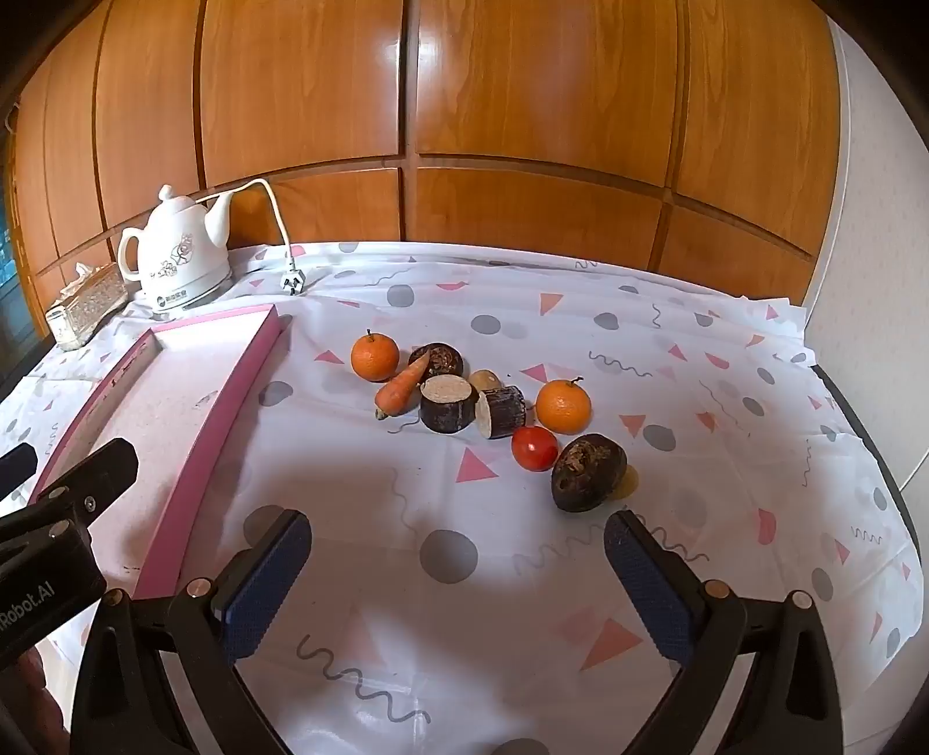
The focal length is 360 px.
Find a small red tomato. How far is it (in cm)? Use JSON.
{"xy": [533, 448], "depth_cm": 21.3}
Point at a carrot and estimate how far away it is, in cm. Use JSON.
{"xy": [402, 388], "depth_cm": 24.8}
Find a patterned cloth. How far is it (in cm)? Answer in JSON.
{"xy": [465, 581], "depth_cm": 16.2}
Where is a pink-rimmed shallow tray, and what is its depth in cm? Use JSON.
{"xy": [227, 401], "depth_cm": 21.9}
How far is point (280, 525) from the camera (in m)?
0.09
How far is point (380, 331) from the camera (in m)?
0.34
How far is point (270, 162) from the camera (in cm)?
40.5
